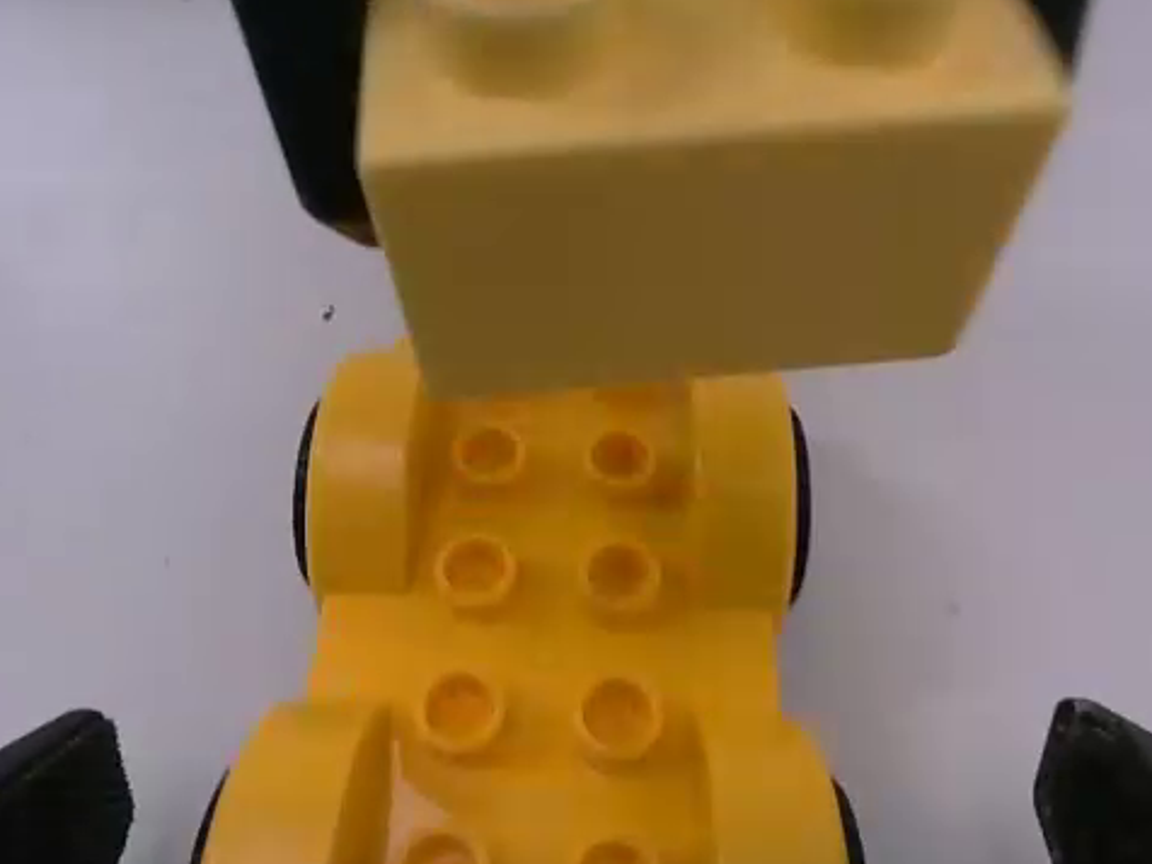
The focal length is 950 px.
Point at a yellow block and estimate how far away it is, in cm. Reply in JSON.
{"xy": [705, 112], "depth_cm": 4.4}
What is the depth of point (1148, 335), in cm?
16.1
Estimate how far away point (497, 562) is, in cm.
9.6
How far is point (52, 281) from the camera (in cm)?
17.1
